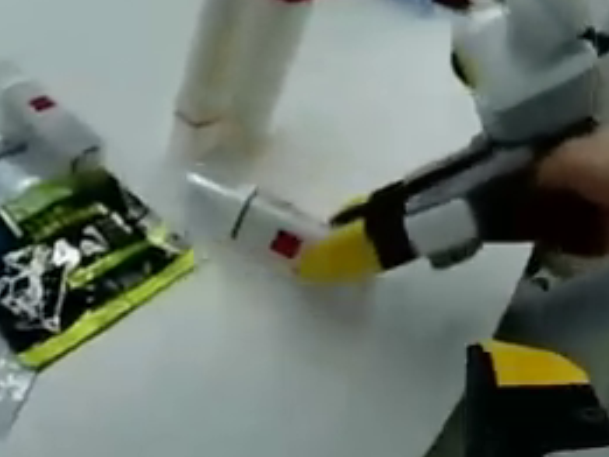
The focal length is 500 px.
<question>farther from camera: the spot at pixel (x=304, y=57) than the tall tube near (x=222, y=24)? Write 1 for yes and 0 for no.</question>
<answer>1</answer>
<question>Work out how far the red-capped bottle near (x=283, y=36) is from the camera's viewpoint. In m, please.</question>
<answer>0.307</answer>
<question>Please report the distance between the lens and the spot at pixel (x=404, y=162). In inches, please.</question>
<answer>17.3</answer>
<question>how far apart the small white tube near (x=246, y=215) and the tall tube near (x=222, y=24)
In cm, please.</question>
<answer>11.0</answer>
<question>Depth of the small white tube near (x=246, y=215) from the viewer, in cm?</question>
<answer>27.4</answer>
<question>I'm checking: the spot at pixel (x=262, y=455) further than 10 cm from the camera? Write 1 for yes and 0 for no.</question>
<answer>1</answer>
